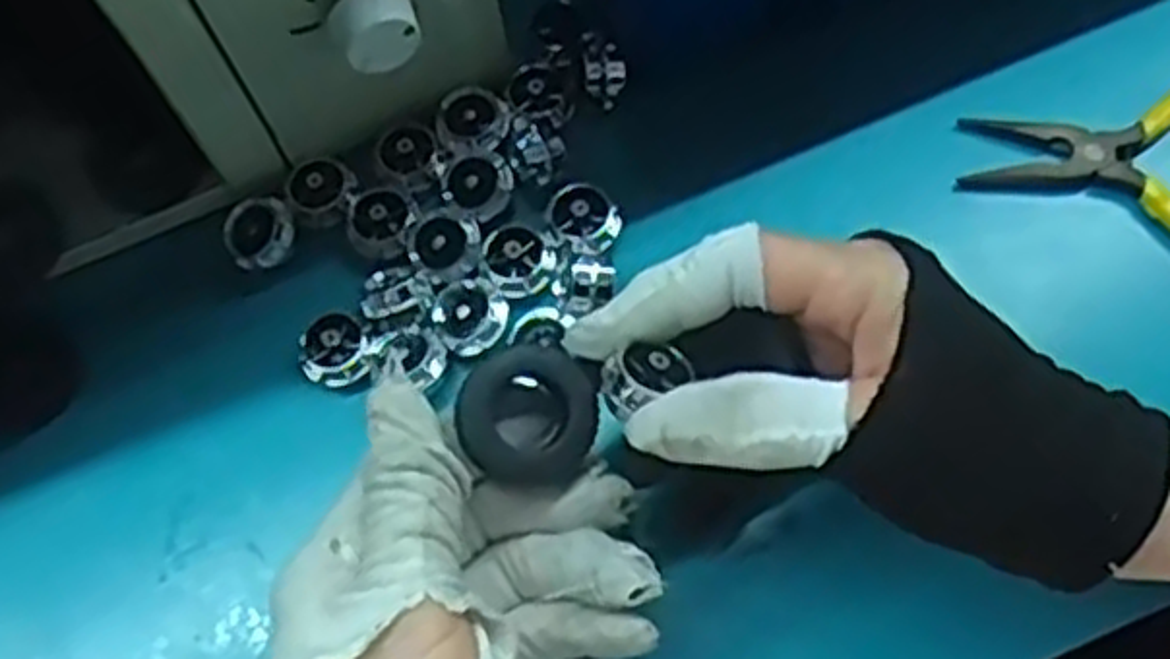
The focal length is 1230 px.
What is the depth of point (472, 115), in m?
0.42
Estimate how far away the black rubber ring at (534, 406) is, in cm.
33.9
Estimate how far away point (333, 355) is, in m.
0.39
